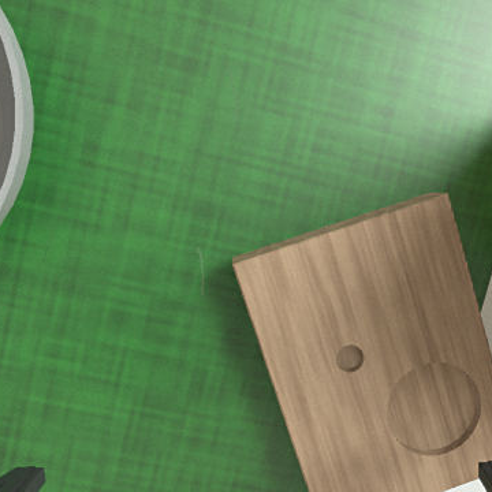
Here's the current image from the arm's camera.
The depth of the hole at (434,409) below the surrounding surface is 0.3 cm.
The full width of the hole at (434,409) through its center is 2.8 cm.
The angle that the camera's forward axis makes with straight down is 7°.
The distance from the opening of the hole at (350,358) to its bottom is 0.3 cm.
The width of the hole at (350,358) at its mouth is 0.8 cm.
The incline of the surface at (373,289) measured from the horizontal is 0°.
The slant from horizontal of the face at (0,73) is 47°.
